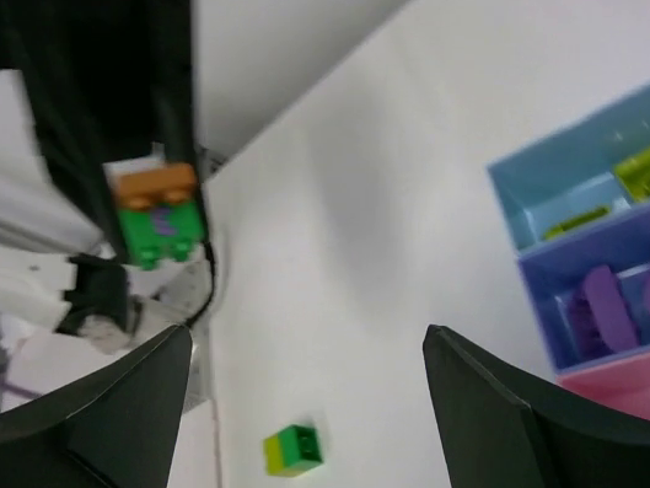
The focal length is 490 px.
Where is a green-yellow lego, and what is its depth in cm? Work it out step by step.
Position in the image: (291, 451)
Endpoints: (266, 457), (318, 445)
Size in pixels = sqrt((318 - 266)^2 + (457 - 445)^2) = 53 px
Physical size ≈ 4.7 cm
Distance = focal length * physical size / size in pixels = 490 * 4.7 / 53 = 43.5 cm
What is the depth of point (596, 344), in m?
0.295
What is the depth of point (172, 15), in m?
0.217
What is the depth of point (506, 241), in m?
0.380
